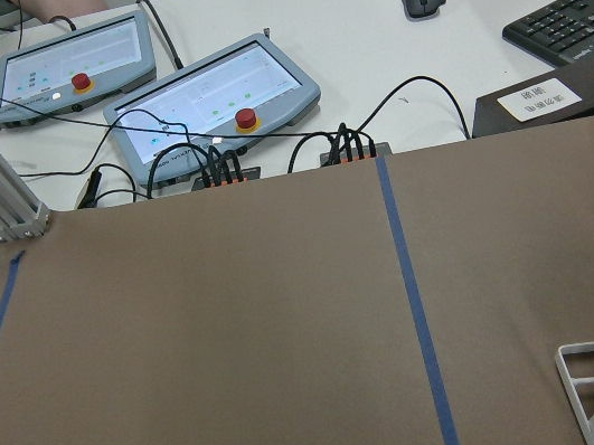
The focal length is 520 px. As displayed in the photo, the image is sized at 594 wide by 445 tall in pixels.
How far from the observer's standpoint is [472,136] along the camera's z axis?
2.241ft

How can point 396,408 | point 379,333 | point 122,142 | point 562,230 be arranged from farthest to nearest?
point 122,142
point 562,230
point 379,333
point 396,408

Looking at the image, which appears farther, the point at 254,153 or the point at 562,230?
the point at 254,153

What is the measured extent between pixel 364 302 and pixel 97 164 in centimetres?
52.1

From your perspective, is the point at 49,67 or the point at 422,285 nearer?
the point at 422,285

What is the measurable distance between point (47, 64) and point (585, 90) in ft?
2.876

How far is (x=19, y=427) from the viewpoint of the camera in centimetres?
43.1

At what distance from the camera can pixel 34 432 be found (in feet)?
1.398

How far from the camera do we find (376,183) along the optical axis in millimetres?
529

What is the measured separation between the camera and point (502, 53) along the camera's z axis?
78.5 cm

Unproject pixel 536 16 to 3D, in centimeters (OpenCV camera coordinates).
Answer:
(36.9, -31.9, 80.3)

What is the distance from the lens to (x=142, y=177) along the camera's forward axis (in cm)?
70.5

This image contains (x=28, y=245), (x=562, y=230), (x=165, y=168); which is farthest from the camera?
(x=165, y=168)

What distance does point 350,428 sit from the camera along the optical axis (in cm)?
38.6

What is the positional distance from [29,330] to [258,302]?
22.5cm

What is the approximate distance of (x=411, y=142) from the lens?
27.62 inches

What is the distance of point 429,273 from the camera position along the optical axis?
45.6 centimetres

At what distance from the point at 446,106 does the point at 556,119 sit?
6.73 inches

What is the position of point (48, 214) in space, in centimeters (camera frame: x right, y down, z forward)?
(-27.3, -0.9, 56.4)

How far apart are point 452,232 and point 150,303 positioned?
28.9 centimetres

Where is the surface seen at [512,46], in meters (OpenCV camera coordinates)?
(0.328, -0.268, 0.790)

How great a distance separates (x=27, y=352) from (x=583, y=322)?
18.88 inches

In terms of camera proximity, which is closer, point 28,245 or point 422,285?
point 422,285
